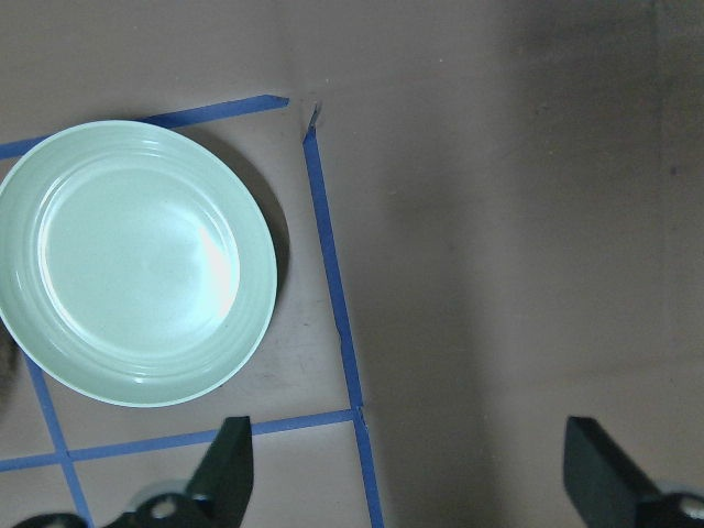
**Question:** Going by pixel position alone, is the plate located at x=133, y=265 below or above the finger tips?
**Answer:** Above

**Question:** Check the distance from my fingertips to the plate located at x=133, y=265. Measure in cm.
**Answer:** About 27.2 cm

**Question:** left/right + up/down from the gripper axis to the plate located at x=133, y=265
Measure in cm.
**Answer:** Left: 17.2 cm, then up: 3.4 cm

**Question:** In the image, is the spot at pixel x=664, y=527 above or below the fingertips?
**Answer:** Below

